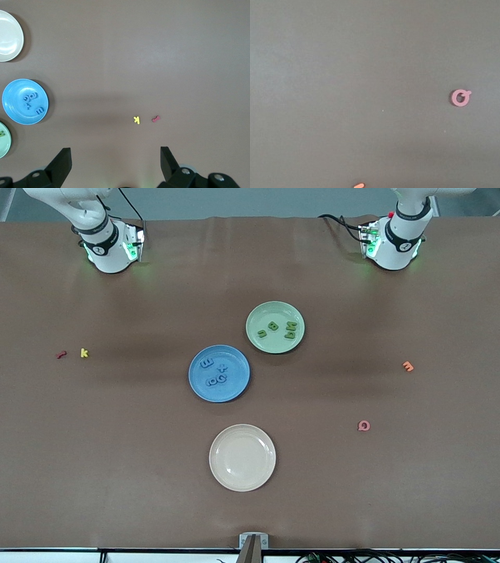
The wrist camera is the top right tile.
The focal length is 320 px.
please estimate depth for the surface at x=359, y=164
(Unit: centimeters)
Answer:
The distance between the lens and the surface at x=359, y=164 is 61 centimeters.
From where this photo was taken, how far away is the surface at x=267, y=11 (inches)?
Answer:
The surface at x=267, y=11 has a depth from the camera of 24 inches.
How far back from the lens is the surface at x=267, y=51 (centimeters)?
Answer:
Seen from the camera, the surface at x=267, y=51 lies at a depth of 61 centimeters.
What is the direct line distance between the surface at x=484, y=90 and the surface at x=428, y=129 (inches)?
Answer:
The actual distance between the surface at x=484, y=90 and the surface at x=428, y=129 is close to 5 inches.
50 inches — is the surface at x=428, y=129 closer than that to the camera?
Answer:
Yes.
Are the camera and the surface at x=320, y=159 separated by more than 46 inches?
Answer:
No.
